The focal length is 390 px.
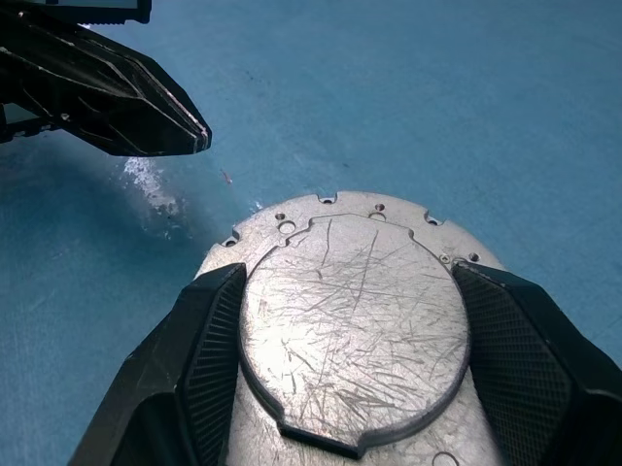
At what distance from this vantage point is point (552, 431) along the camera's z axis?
62mm

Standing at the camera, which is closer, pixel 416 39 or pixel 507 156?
pixel 507 156

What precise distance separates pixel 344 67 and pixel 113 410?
0.821 ft

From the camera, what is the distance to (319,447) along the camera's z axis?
0.073m

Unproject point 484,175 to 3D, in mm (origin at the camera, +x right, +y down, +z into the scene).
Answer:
(92, -29, 194)

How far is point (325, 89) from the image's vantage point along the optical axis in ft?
0.795

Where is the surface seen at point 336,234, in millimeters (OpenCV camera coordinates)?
(9, 1, 106)

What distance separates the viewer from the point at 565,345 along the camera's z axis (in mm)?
64

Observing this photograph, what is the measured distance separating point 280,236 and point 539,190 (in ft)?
0.484

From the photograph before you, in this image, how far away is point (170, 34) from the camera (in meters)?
0.292

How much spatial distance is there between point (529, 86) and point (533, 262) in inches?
5.67

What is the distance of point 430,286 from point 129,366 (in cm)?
6.9

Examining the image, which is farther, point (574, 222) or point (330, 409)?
point (574, 222)

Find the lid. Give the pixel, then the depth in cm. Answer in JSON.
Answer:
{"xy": [355, 325], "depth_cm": 8.8}

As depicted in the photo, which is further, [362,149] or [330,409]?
[362,149]

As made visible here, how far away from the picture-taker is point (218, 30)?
0.294 m

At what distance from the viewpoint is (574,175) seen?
19.4cm

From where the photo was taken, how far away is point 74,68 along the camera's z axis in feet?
0.363
